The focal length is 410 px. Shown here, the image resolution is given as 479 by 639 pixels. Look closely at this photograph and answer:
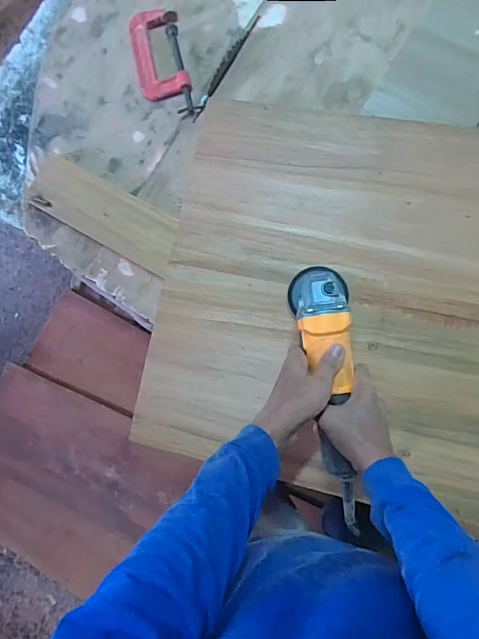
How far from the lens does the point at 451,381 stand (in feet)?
1.982

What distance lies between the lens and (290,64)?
2.356 ft

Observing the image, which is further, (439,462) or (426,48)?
(426,48)

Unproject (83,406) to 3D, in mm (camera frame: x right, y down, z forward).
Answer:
(-551, 308, 1463)

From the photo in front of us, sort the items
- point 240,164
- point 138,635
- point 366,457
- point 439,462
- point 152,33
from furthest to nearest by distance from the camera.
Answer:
point 152,33, point 240,164, point 439,462, point 366,457, point 138,635

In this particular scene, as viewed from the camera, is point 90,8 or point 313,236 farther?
point 90,8

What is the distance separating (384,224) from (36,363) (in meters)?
1.344

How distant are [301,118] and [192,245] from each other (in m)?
0.265

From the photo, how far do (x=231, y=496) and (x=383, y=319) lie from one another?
35.6 centimetres

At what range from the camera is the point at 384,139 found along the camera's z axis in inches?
25.36

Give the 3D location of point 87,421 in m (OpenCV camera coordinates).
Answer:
(-0.537, 0.361, 1.464)

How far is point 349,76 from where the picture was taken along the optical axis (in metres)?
0.697

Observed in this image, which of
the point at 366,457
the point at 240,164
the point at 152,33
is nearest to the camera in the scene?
the point at 366,457

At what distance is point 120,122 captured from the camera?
2.450 ft

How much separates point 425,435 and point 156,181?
23.51 inches

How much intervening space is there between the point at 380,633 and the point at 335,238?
0.483 m

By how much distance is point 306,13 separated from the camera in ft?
2.382

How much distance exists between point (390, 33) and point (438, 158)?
25.2cm

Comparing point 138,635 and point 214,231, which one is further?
point 214,231

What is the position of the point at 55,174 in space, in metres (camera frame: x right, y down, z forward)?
(-0.321, -0.252, 0.717)

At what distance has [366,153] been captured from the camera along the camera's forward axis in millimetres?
643

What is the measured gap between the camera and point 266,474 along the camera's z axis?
16.73 inches

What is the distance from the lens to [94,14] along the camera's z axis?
0.769m
